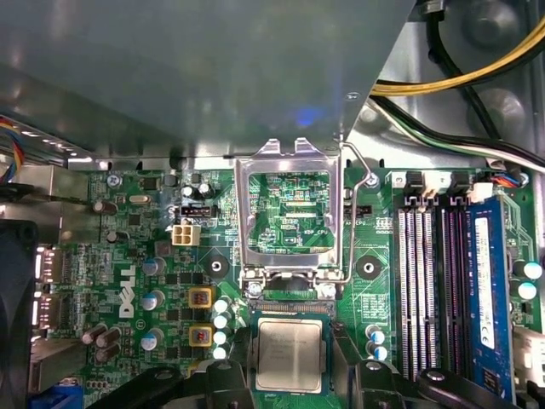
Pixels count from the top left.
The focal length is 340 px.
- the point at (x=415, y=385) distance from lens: 108 millimetres
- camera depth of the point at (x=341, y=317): 164 millimetres
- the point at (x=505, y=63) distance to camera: 124 millimetres
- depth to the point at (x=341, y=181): 145 millimetres
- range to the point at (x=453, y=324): 155 millimetres
